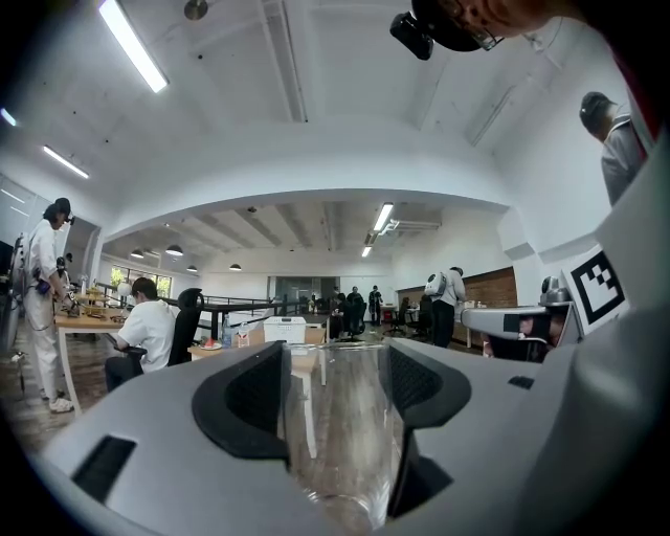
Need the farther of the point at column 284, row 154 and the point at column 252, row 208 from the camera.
the point at column 252, row 208

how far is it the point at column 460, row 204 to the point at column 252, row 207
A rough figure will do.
around 12 ft

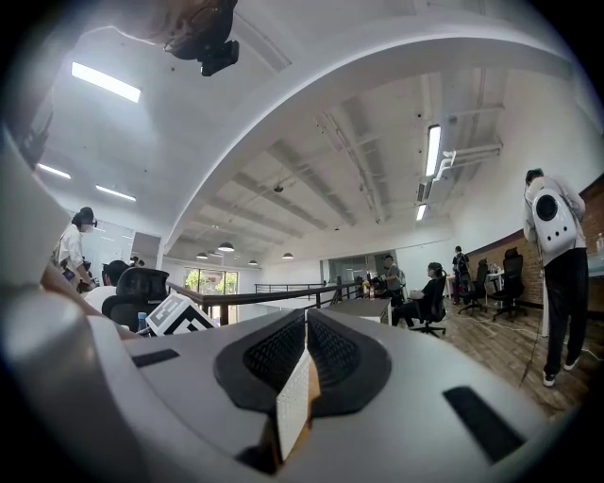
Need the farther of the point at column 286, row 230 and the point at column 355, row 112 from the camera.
the point at column 286, row 230

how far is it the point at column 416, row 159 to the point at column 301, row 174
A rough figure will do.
around 9 ft

